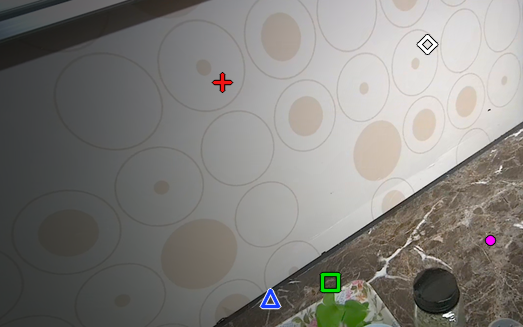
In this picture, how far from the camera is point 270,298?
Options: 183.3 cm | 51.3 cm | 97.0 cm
51.3 cm
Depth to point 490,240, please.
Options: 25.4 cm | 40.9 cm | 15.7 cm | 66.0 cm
40.9 cm
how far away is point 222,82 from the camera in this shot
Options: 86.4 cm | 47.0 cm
47.0 cm
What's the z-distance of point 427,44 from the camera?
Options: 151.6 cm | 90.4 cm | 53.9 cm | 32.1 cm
53.9 cm
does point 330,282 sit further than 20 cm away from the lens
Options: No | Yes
Yes
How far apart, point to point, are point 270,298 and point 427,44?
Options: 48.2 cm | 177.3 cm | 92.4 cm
48.2 cm
